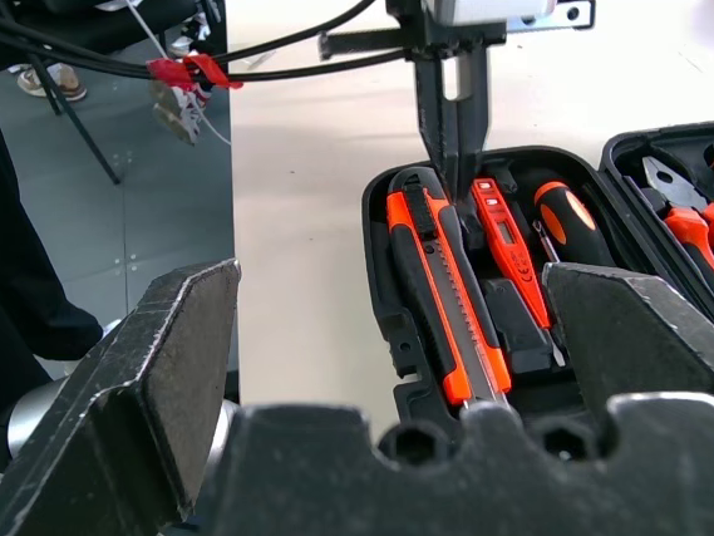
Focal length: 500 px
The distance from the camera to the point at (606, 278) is 7.9 cm.
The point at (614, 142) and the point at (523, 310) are 14.3 cm apart.
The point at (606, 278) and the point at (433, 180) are 21.3 cm apart.
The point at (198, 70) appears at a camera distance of 33.8 cm.
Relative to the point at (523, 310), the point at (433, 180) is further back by 4.3 cm.
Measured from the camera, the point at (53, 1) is 109.3 cm away.
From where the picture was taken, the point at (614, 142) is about 30.8 cm away.
